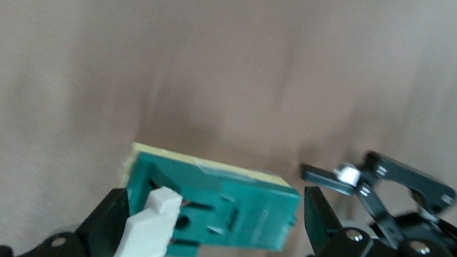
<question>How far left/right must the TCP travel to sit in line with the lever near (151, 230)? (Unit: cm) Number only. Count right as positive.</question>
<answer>-2.7</answer>
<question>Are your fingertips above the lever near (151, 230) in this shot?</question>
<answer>yes</answer>
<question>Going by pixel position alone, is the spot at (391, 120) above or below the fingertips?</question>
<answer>above</answer>
